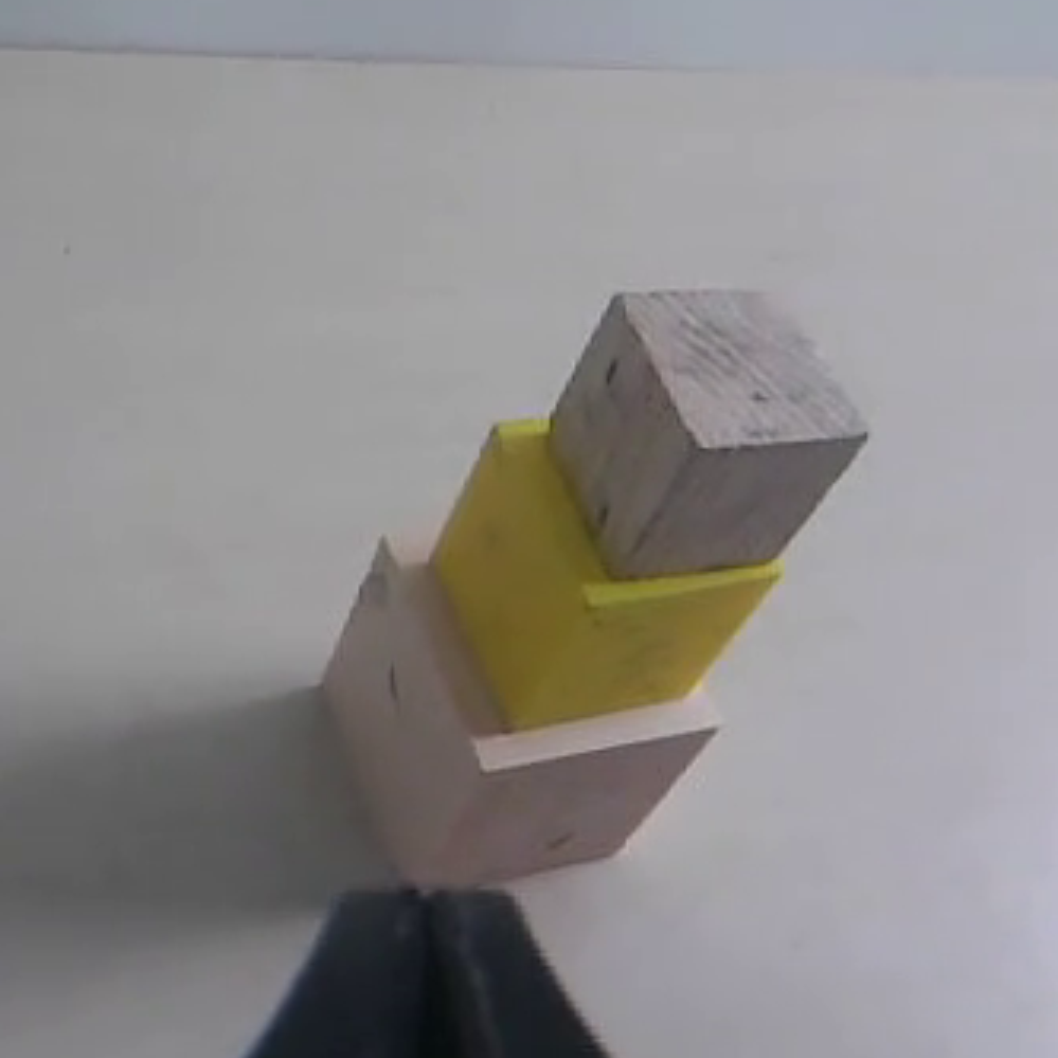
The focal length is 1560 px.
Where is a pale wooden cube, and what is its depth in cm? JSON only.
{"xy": [474, 802], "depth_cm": 42.5}
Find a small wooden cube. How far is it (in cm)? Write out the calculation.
Position in the image: (706, 430)
Edges: (555, 447), (851, 410)
Span in pixels = √((851 − 555)² + (447 − 410)²) = 298 px
True span ≈ 7.2 cm
Distance from the camera = focal length × true span / span in pixels = 1560 × 7.2 / 298 = 37.7 cm
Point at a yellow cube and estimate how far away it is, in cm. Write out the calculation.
Position in the image: (573, 643)
Edges: (447, 525), (700, 678)
Span in pixels = √((700 − 447)² + (678 − 525)²) = 296 px
True span ≈ 8.1 cm
Distance from the camera = focal length × true span / span in pixels = 1560 × 8.1 / 296 = 42.7 cm
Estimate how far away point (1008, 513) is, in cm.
66.7
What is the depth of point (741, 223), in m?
0.745
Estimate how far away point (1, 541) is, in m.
0.509
